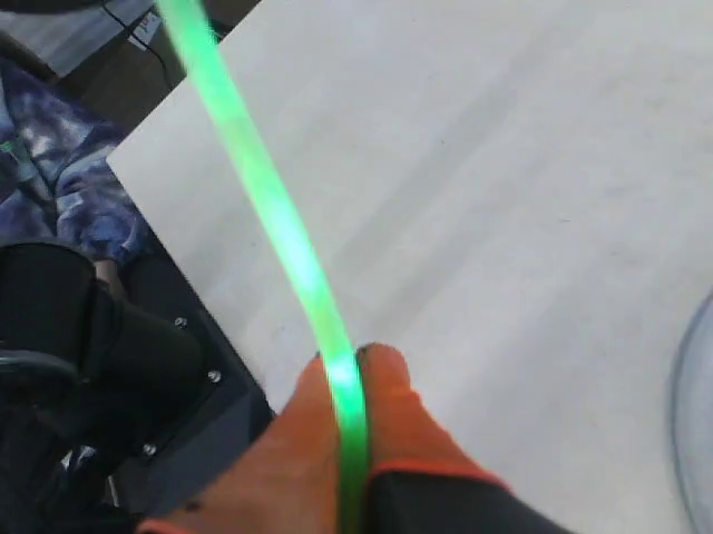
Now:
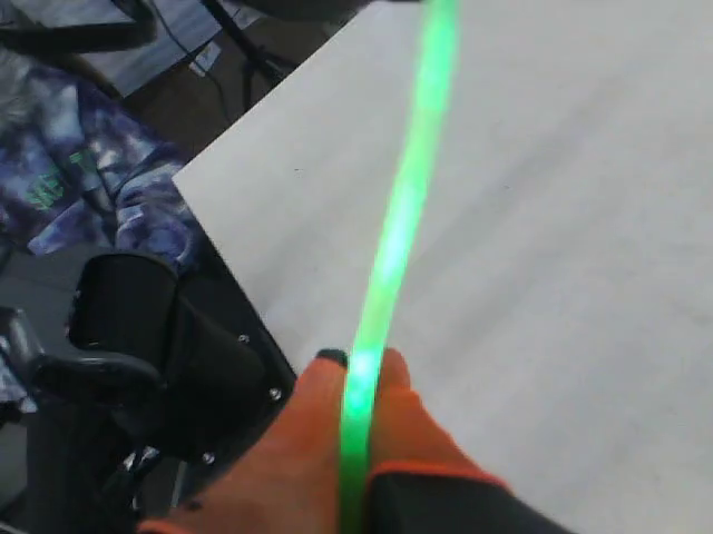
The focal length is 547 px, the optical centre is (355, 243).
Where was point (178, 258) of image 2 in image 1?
[124, 244]
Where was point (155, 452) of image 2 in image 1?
[91, 450]
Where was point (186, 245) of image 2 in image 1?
[132, 230]
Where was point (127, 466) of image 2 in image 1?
[64, 466]
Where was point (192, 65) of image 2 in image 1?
[131, 38]
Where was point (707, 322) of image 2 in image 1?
[638, 266]
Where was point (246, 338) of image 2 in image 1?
[184, 321]
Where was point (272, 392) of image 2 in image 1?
[210, 374]
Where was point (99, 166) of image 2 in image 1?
[33, 154]
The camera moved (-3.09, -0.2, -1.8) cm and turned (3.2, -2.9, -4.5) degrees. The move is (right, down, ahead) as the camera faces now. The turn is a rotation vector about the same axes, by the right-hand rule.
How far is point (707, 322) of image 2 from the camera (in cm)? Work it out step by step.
Match in image 1: (638, 266)
Lens distortion: small
Without the rotation = (638, 266) rotated by (-3.2, 2.9, 4.5) degrees = (672, 322)
Shift in x = 672 − 707 = -35 px
Pixels from centre = 672 − 355 = 317 px
Depth = (focal length × move right − pixels from centre × move ahead) ÷ shift = (547 × (-3.09) − 317 × (-1.8)) ÷ (-35) = (-1690.23 − (-570.6)) ÷ (-35) = -1119.63 ÷ (-35) = 32.0 cm
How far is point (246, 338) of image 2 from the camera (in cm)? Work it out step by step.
Match in image 1: (184, 321)
Lens distortion: small
Without the rotation = (184, 321) rotated by (-3.2, 2.9, 4.5) degrees = (206, 338)
Shift in x = 206 − 246 = -40 px
Pixels from centre = 206 − 355 = -149 px
Depth = (focal length × move right − pixels from centre × move ahead) ÷ shift = (547 × (-3.09) − (-149) × (-1.8)) ÷ (-40) = (-1690.23 − 268.2) ÷ (-40) = -1958.43 ÷ (-40) = 49.0 cm
